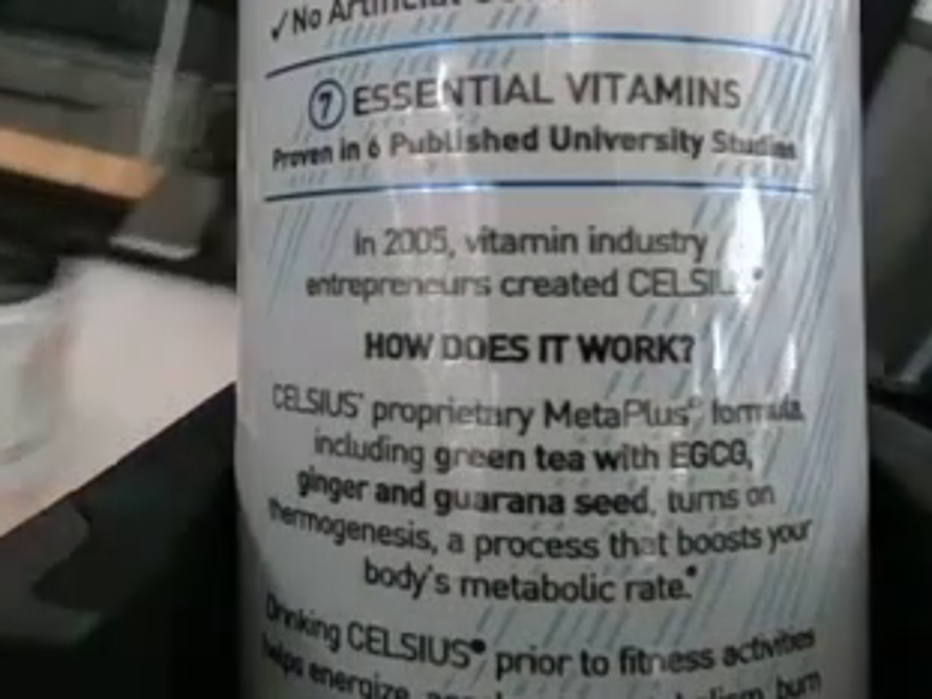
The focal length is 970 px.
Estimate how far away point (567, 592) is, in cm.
6.7
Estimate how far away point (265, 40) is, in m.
0.082
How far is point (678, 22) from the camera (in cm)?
7.1
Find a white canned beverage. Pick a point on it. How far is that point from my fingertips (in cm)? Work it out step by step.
Where the fingertips would meet: pixel (503, 417), depth ≈ 11.0 cm
White canned beverage: pixel (540, 295), depth ≈ 6.9 cm
Ahead = object depth - fingertip depth = 6.9 - 11.0 = -4.1 cm
Right of the fingertips ≈ -0.1 cm
Down from the fingertips ≈ -1.6 cm
Distance = √(ahead² + right² + down²) = √((-4.1)² + (-0.1)² + (-1.6)²) = 4.4 cm
